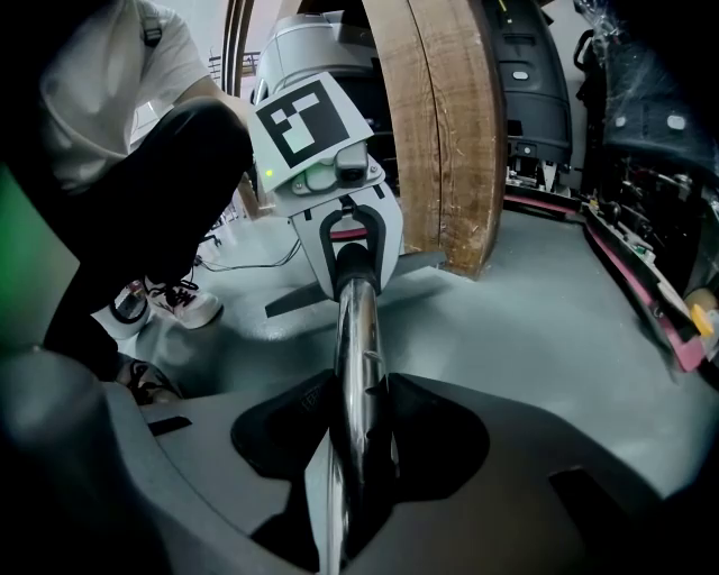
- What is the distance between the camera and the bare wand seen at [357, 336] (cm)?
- Close to 11.1 centimetres.
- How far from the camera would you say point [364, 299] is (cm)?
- Its depth is about 13.1 centimetres.
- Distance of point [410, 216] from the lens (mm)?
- It's 288 millimetres away.
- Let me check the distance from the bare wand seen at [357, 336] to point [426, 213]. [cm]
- I get 24.9 centimetres.
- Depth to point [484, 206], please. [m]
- Close to 0.190 metres.
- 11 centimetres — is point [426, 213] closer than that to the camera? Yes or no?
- no
